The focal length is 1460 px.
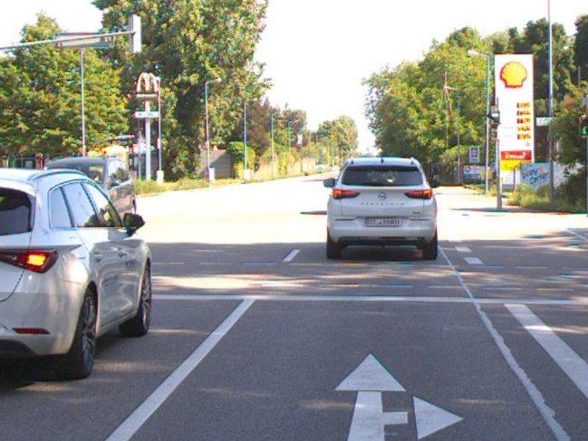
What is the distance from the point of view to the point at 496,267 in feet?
71.6

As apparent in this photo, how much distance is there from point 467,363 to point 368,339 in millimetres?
1659

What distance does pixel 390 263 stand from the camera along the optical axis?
2270 cm

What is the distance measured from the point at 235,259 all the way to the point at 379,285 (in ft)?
17.6

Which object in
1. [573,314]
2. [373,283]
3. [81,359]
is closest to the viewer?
[81,359]

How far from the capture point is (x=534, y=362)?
37.7 ft

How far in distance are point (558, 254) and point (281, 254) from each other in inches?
189

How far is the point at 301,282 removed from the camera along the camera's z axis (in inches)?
750

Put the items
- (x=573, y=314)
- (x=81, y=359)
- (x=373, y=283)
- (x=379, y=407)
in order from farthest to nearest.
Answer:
(x=373, y=283)
(x=573, y=314)
(x=81, y=359)
(x=379, y=407)

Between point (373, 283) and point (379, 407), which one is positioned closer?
point (379, 407)

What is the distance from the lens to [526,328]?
1393 centimetres

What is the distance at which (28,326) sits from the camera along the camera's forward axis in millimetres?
9767

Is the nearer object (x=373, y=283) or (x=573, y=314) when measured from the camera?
(x=573, y=314)

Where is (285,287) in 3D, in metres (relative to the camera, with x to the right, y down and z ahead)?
(-0.09, 0.78, 18.11)

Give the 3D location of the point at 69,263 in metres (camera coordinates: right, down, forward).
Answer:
(-1.53, 0.28, 10.21)

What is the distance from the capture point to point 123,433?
27.6 feet

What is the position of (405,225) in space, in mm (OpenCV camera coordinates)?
(1754, 83, 22938)

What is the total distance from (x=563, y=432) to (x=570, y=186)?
42.7 m

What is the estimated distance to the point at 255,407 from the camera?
9376mm

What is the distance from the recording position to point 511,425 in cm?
864

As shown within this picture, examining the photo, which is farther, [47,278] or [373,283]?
[373,283]

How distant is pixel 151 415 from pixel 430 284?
1014 cm

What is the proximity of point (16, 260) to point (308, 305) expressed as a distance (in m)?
6.47
